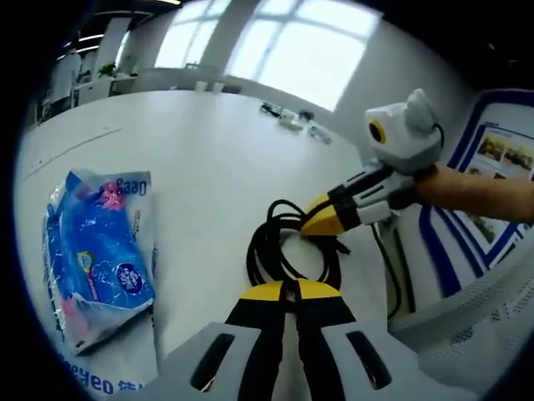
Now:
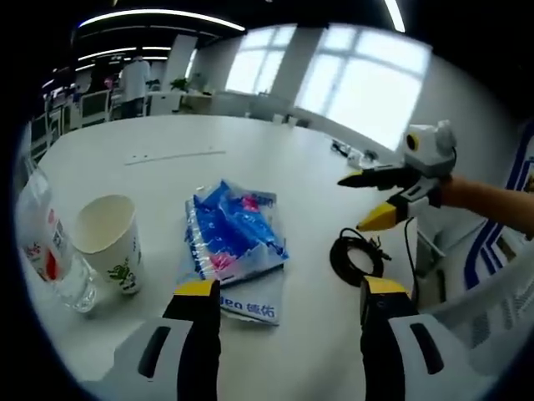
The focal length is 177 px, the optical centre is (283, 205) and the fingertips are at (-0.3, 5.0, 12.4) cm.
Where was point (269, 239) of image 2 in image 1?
[123, 261]
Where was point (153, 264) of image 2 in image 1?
out of view
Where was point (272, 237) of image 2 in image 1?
[131, 256]
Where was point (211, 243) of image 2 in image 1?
[60, 281]
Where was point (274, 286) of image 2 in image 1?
[146, 344]
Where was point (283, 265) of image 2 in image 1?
[152, 307]
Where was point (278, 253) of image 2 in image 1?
[132, 291]
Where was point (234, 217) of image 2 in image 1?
[81, 230]
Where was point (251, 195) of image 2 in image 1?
[115, 181]
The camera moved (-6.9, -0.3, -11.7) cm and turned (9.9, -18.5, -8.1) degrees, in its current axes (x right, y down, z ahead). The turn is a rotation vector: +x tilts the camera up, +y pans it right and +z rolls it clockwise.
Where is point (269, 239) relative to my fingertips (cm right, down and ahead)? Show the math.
In image 1: (123, 261)
Lens distortion: too large to triangulate
Depth by eye ≈ 22.2 cm
Right of the camera = (x − centre x) × depth ÷ focal length = (269 − 283) × 22.2 ÷ 177 = -1.8 cm
Down from the camera = (y − centre y) × depth ÷ focal length = (239 − 205) × 22.2 ÷ 177 = 4.3 cm
From the fingertips = (right, down, depth) − fingertips = (-1.8, 4.3, 22.2) − (-0.3, 5.0, 12.4) = (-1.5, -0.7, 9.8) cm
Would closing now pinch that exact spot? no
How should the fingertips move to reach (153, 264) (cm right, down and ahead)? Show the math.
In image 1: out of view, so can't triangulate
Depth by eye ≈ 15.3 cm
Right of the camera ≈ -15.0 cm
Down from the camera ≈ 6.8 cm
From the fingertips = (right, down, depth) − fingertips = (-15.0, 6.8, 15.3) − (-0.3, 5.0, 12.4) = (-14.7, 1.8, 2.9) cm
Would closing now pinch that exact spot? no
